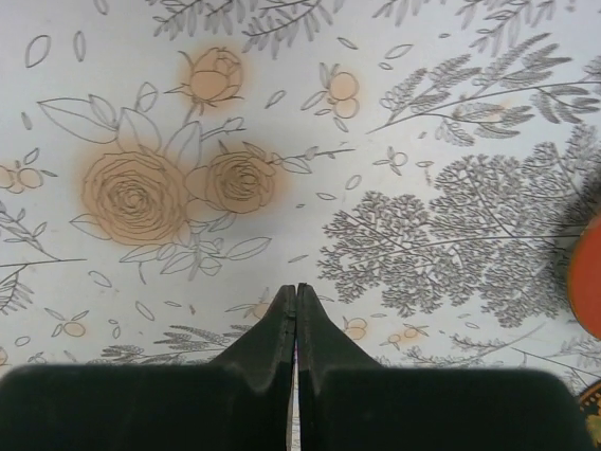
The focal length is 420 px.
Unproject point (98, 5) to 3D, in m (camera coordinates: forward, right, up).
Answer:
(0.129, -0.062, 0.067)

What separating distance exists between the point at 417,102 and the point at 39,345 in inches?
7.84

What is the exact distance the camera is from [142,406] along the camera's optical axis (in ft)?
0.105

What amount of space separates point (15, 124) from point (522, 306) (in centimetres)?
23.6

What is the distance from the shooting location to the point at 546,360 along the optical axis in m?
0.235

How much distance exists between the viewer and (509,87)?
15.4 centimetres

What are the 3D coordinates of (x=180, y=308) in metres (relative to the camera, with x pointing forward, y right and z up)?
(0.190, -0.055, -0.038)

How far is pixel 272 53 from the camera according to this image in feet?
0.461

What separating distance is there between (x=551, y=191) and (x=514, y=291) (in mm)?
55

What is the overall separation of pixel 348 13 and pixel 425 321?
147 mm

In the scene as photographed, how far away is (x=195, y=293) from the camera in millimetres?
187

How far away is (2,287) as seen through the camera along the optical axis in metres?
0.175

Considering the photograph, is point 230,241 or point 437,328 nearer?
point 230,241

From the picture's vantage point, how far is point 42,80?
0.451ft

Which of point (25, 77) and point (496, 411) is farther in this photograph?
point (25, 77)

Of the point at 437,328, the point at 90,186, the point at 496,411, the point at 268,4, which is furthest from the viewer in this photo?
the point at 437,328

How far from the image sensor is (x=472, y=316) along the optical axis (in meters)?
0.211

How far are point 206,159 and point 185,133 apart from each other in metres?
0.012

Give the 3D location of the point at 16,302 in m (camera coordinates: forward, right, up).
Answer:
(0.180, -0.125, -0.034)

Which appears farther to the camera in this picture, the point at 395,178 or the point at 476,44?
the point at 395,178

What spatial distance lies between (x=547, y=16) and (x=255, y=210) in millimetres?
124

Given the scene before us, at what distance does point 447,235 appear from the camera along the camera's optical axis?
0.184m

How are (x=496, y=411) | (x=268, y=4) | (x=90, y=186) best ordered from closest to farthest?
(x=496, y=411) < (x=268, y=4) < (x=90, y=186)
